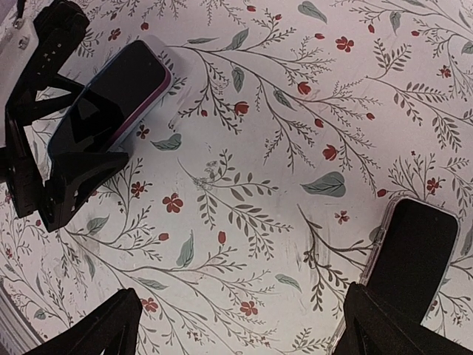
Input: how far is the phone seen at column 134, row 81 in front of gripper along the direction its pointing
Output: Something like 13.5 cm.
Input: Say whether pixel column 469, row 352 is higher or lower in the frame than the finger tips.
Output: Pixel column 469, row 352 is lower in the frame.
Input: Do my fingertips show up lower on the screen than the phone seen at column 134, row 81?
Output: Yes.
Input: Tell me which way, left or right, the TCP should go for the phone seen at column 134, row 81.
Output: That's left.
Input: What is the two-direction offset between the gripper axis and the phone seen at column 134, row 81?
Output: Move the gripper 8.4 cm to the left and 7.8 cm up.
